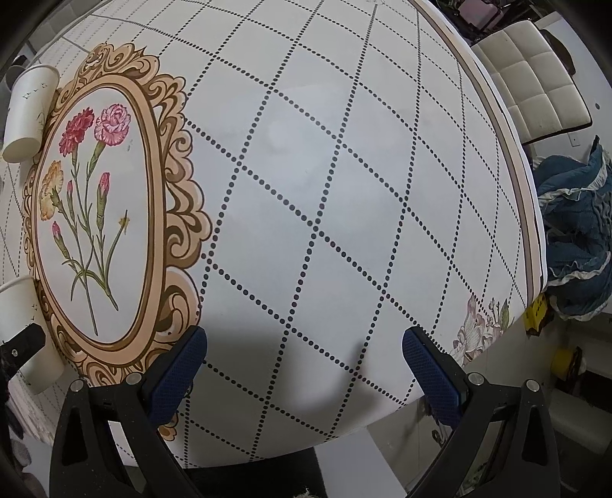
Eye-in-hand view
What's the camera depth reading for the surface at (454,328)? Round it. About 17 cm
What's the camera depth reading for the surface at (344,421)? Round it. About 15 cm
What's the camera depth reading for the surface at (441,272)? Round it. About 16 cm
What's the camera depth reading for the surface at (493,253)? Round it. About 17 cm
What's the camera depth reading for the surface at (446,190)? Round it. About 16 cm
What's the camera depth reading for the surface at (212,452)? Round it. About 14 cm
